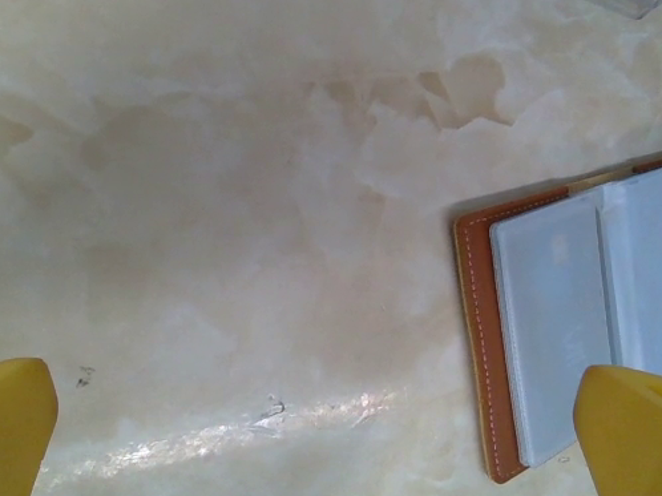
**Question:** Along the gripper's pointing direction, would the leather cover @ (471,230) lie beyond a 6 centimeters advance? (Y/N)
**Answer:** Y

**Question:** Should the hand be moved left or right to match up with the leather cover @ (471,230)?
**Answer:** right

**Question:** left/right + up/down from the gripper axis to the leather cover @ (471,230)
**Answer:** right: 5.6 centimeters / down: 2.1 centimeters

